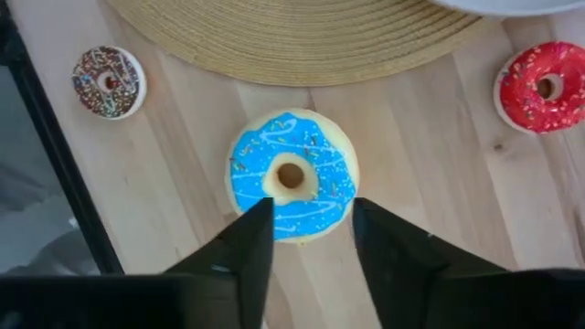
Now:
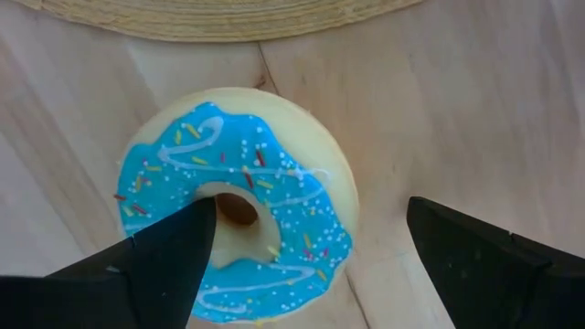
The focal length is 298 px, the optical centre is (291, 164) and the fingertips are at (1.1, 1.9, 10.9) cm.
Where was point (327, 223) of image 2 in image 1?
[344, 176]
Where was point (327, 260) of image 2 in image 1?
[343, 197]
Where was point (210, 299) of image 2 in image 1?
[276, 223]
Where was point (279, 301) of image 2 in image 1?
[315, 223]
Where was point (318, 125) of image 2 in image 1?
[341, 131]
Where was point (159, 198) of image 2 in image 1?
[254, 160]
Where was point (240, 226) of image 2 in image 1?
[292, 186]
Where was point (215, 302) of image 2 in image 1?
[278, 225]
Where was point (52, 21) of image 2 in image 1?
[195, 69]
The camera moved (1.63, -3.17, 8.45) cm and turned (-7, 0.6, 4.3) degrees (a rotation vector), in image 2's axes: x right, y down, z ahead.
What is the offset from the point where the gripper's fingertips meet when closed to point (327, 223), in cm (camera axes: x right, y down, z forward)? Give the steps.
In image 1: (344, 176)
Lens distortion: small
Without the rotation = (344, 176) rotated by (7, -0.6, -4.3) degrees = (340, 136)
Disparity in y = 136 - 223 = -87 px
Pixels from centre = 136 - 164 = -28 px
Depth = (focal length * move down - pixels from centre * move ahead) / disparity = (298 * (-3.17) - (-28) * 8.45) / (-87) = (-944.66 - (-236.6)) / (-87) = -708.06 / (-87) = 8.1 cm
Right of the camera = (x - centre x) * depth / focal length = (327 - 291) * 8.1 / 298 = 1.0 cm
Down from the camera = (y - centre y) * depth / focal length = (223 - 164) * 8.1 / 298 = 1.6 cm
From the fingertips = (right, down, depth) - fingertips = (1.0, 1.6, 8.1) - (1.1, 1.9, 10.9) = (-0.1, -0.3, -2.8) cm
Between the fingers? maybe
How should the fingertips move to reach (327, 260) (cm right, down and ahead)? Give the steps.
In image 1: (343, 197)
Lens distortion: small
Without the rotation = (343, 197) rotated by (7, -0.6, -4.3) degrees = (340, 157)
Disparity in y = 157 - 260 = -103 px
Pixels from centre = 157 - 164 = -7 px
Depth = (focal length * move down - pixels from centre * move ahead) / disparity = (298 * (-3.17) - (-7) * 8.45) / (-103) = (-944.66 - (-59.15)) / (-103) = -885.51 / (-103) = 8.6 cm
Right of the camera = (x - centre x) * depth / focal length = (327 - 291) * 8.6 / 298 = 1.0 cm
Down from the camera = (y - centre y) * depth / focal length = (260 - 164) * 8.6 / 298 = 2.8 cm
From the fingertips = (right, down, depth) - fingertips = (1.0, 2.8, 8.6) - (1.1, 1.9, 10.9) = (-0.1, 0.9, -2.3) cm
Between the fingers? yes
